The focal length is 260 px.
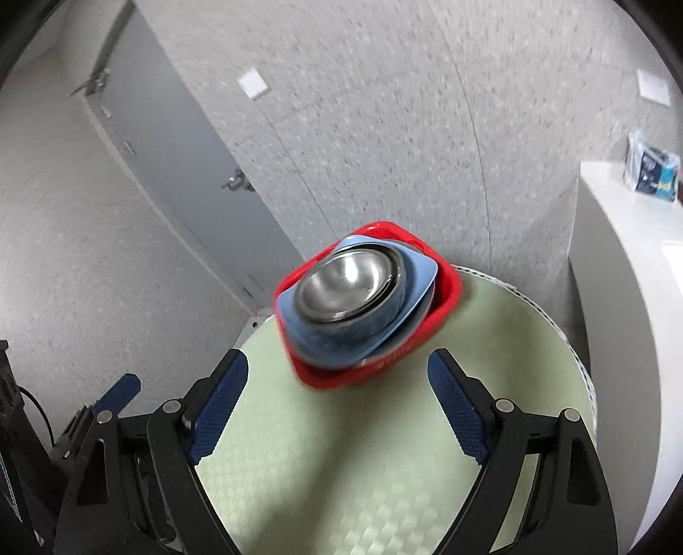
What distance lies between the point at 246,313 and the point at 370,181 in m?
1.546

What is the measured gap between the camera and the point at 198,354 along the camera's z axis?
1.598 metres

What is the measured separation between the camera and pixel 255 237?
1330 mm

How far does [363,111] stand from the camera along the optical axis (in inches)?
24.41

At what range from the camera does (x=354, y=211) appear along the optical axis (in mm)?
920

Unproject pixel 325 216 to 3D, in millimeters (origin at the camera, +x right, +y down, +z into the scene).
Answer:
(-42, -247, 985)

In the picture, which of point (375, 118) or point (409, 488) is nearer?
point (409, 488)

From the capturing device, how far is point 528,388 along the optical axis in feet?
0.720

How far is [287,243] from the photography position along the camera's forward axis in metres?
1.301

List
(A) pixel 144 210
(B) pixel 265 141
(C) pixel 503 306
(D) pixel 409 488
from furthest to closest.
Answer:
1. (A) pixel 144 210
2. (B) pixel 265 141
3. (C) pixel 503 306
4. (D) pixel 409 488

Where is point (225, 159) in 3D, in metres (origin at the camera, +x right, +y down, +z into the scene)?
(-0.474, -0.517, 0.964)

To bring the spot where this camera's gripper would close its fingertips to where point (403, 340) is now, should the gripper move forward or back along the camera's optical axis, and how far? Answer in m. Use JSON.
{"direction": "forward", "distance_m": 0.122}

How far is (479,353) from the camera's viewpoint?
279 mm

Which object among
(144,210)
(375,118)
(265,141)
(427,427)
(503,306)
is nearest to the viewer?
(427,427)

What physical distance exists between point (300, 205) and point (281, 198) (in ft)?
0.275

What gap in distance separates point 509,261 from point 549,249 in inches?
6.83

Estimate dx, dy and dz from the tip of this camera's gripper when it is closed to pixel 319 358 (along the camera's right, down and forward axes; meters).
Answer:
(-0.020, 0.046, 0.145)

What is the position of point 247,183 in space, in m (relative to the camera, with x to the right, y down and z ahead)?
(-0.388, -0.423, 1.045)

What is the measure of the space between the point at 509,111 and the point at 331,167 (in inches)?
22.53

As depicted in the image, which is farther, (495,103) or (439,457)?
(495,103)

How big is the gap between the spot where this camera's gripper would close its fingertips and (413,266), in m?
0.192

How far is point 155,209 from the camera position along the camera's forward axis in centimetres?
133.6

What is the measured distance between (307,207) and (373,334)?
80.2 cm

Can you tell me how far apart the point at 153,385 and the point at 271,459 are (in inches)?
59.24

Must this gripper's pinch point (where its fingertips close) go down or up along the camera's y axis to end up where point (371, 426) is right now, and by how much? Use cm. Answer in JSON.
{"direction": "down", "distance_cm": 13.7}

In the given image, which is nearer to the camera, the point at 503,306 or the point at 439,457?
the point at 439,457

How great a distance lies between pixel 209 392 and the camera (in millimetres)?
78
